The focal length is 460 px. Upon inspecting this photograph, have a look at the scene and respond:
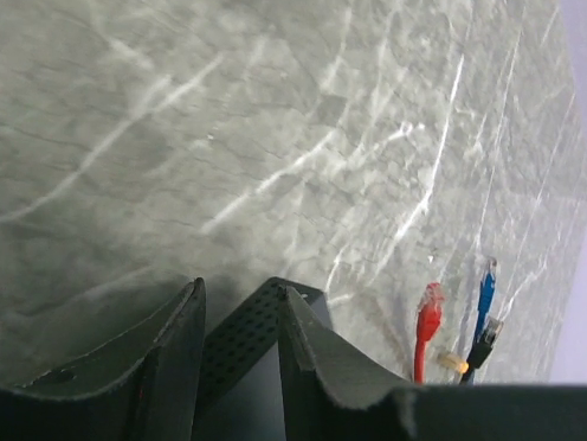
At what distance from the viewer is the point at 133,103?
5.07 inches

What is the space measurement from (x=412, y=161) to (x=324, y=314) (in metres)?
0.128

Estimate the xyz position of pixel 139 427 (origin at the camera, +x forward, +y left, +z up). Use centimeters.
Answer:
(6.5, 2.3, -3.0)

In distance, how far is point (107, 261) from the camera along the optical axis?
12.8 centimetres

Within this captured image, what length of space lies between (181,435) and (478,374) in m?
0.404

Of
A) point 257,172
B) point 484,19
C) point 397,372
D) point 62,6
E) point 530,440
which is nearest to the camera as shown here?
point 530,440

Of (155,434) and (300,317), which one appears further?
(300,317)

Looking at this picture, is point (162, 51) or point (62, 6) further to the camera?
point (162, 51)

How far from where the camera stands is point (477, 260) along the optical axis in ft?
1.267

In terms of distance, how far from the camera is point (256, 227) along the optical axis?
0.175 metres

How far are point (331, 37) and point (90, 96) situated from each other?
0.112 m

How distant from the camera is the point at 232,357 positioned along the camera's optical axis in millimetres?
150

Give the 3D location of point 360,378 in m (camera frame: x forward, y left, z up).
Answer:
(0.076, -0.011, -0.026)

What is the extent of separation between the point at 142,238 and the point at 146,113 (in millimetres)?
37

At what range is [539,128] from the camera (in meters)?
0.474

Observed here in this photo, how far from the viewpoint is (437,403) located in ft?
0.109

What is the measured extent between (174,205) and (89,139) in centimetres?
3.4

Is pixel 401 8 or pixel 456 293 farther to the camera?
pixel 456 293

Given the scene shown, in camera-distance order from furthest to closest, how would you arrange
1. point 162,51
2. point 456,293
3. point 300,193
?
point 456,293 > point 300,193 > point 162,51

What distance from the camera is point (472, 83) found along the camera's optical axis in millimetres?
323

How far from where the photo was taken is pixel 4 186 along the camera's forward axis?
10.5 centimetres

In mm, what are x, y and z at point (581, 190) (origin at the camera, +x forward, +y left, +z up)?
(717, -426, 44)

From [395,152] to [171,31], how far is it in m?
0.149
